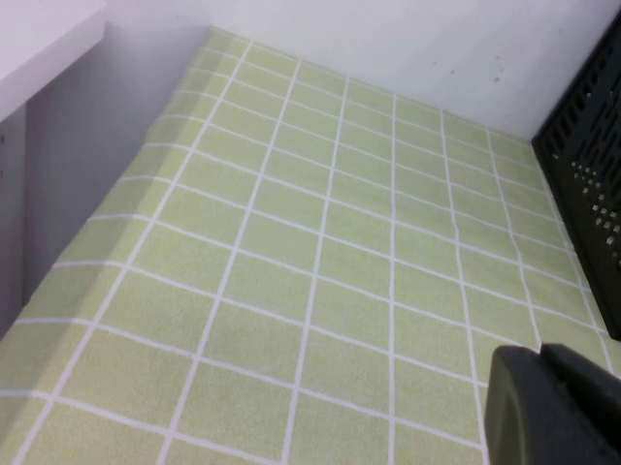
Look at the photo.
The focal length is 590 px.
The 3D distance between the pale ledge located at [49, 39] and the spot at [153, 69] comes to 15 cm.
The distance from the camera to the pale ledge located at [49, 39] is 46 cm.
Looking at the spot at [153, 69] and the spot at [304, 327], the one further back is the spot at [153, 69].
